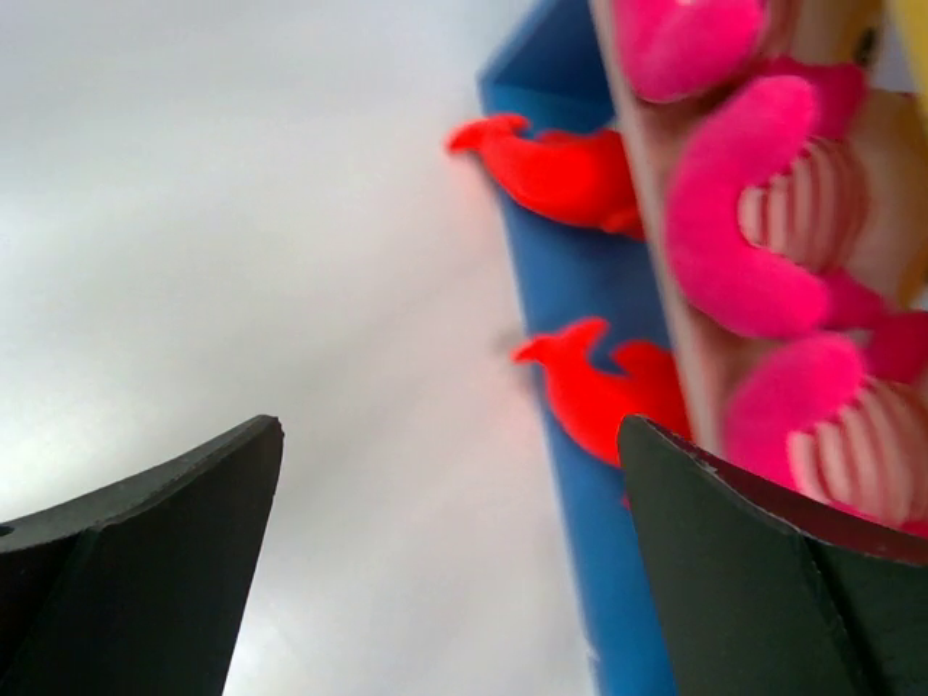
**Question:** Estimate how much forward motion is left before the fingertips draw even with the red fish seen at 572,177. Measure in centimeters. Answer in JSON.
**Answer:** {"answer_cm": 26.3}

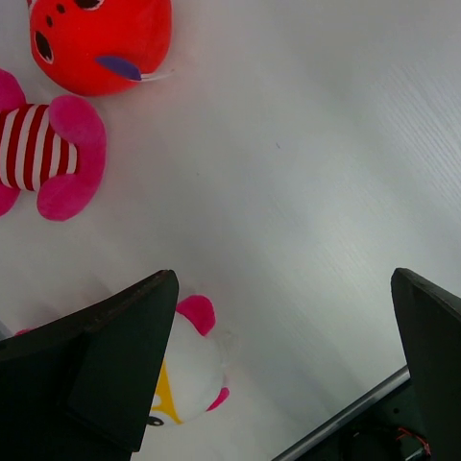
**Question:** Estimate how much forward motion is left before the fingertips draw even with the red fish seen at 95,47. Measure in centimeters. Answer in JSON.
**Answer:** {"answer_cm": 20.3}

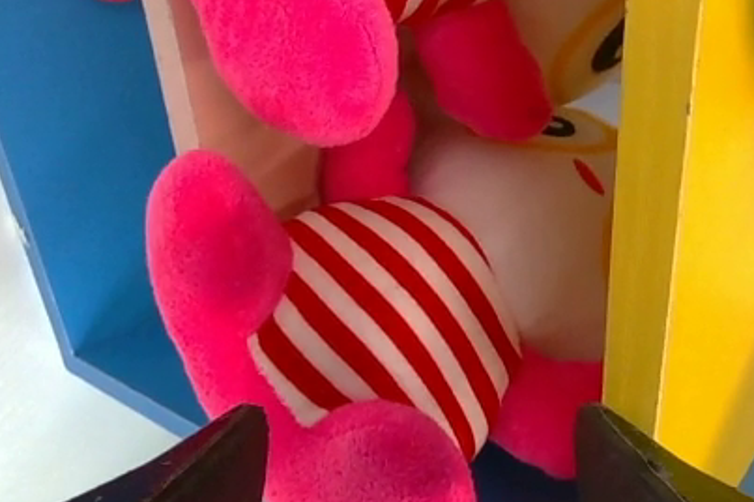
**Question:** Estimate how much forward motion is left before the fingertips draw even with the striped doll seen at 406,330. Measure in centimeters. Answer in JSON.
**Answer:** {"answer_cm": 3.4}

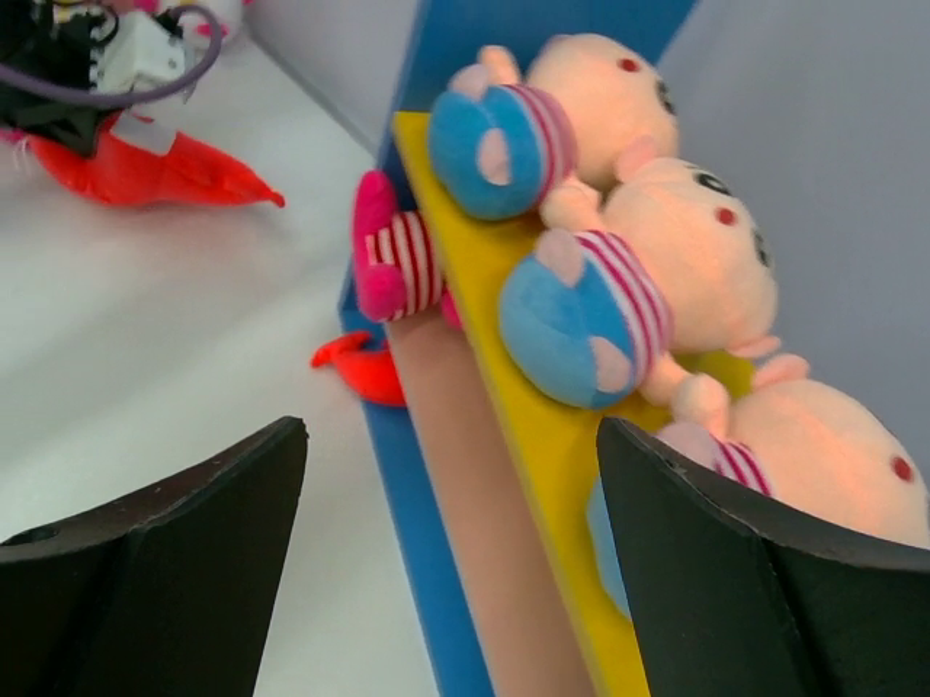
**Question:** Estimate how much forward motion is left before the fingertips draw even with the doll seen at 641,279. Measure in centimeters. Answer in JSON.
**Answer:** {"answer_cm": 13.6}

